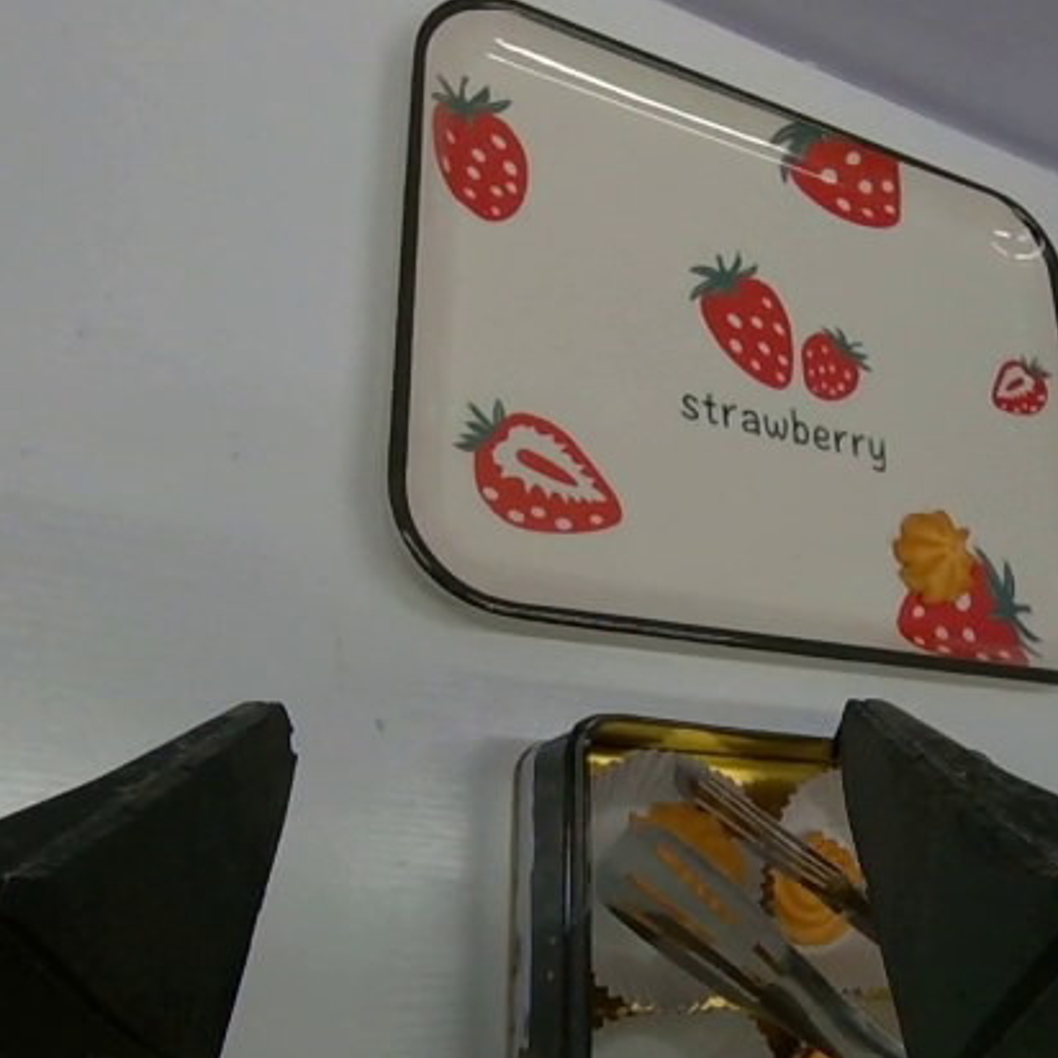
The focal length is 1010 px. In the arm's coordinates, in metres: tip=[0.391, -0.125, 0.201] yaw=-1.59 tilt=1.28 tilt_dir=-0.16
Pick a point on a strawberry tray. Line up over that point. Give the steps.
Strawberry tray: pixel (622, 263)
Where the gripper would land: (322, 854)
Error right in the picture ≈ 0.097 m
Error up in the picture ≈ 0.243 m
Picture right, in the arm's axes = (cos(yaw), sin(yaw)) = (cos(-1.59), sin(-1.59)) = (-0.019, -1.000)
Picture up, in the arm's axes = (-sin(yaw), cos(yaw)) = (1.000, -0.019)
Move = error right * picture right + error up * picture up = 0.097 * (-0.019, -1.000) + 0.243 * (1.000, -0.019) = (0.241, -0.102) m
New position = tip + move = (0.391, -0.125) + (0.241, -0.102) = (0.632, -0.227) m
Length of the move = sqrt(0.241^2 + (-0.102)^2) = 0.262 m
Lined up before moving (within 0.02 m)? 0.262 >= 0.02, so no
